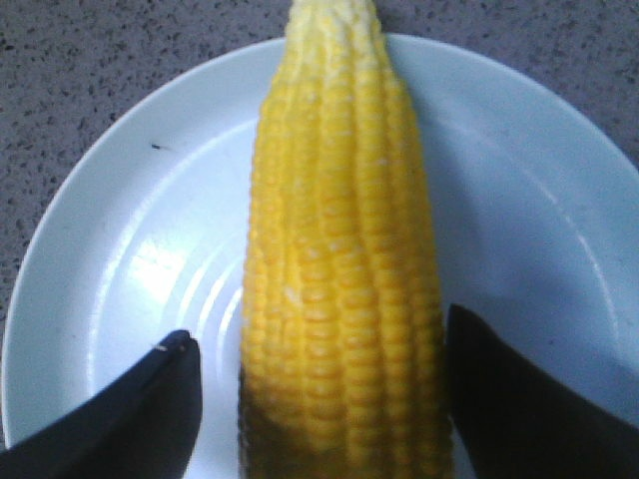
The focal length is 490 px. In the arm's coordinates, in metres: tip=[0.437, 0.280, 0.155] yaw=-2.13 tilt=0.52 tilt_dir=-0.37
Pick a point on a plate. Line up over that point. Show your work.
Plate: at (134, 258)
Spot straight below the gripper: (328, 362)
Error right in the image ≈ -0.062 m
Error up in the image ≈ 0.029 m
Image right, in the arm's axes = (cos(yaw), sin(yaw)) = (cos(-2.13), sin(-2.13)) = (-0.531, -0.848)
Image up, in the arm's axes = (-sin(yaw), cos(yaw)) = (0.848, -0.531)
Move = error right · image right + error up · image up = -0.062 · (-0.531, -0.848) + 0.029 · (0.848, -0.531) = (0.058, 0.037) m
New position = tip + move = (0.437, 0.280) + (0.058, 0.037) = (0.495, 0.317) m
Distance to move = √(0.058² + 0.037²) = 0.069 m
Lined up already (within 0.02 m)? 0.069 ≥ 0.02, so no
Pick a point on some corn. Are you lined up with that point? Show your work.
Corn: at (342, 399)
Spot straight below the gripper: (328, 362)
Error right in the image ≈ 0.005 m
Error up in the image ≈ -0.005 m
Image right, in the arm's axes = (cos(yaw), sin(yaw)) = (cos(-2.13), sin(-2.13)) = (-0.531, -0.848)
Image up, in the arm's axes = (-sin(yaw), cos(yaw)) = (0.848, -0.531)
Move = error right · image right + error up · image up = 0.005 · (-0.531, -0.848) + (-0.005) · (0.848, -0.531) = (-0.007, -0.002) m
New position = tip + move = (0.437, 0.280) + (-0.007, -0.002) = (0.430, 0.278) m
Distance to move = √((-0.007)² + (-0.002)²) = 0.007 m
Lined up (within 0.02 m)? 0.007 < 0.02, so yes
